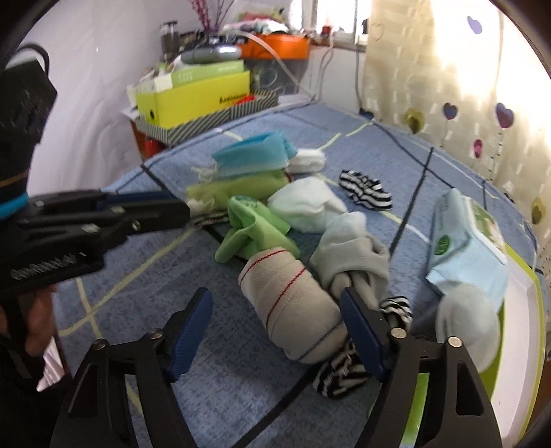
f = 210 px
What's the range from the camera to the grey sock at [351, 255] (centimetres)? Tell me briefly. Along the camera's viewing axis, the grey sock at [351, 255] is 13.4 centimetres out.
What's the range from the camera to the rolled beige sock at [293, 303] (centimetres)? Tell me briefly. Along the camera's viewing axis, the rolled beige sock at [293, 303] is 11.7 centimetres out.
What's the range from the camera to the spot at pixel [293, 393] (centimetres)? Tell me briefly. Along the camera's viewing axis, the spot at pixel [293, 393] is 11.5 centimetres out.
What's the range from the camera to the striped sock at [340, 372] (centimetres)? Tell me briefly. Along the camera's viewing axis, the striped sock at [340, 372] is 9.9 centimetres out.
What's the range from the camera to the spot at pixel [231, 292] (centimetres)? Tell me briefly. Along the camera's viewing axis, the spot at pixel [231, 292] is 16.5 centimetres out.
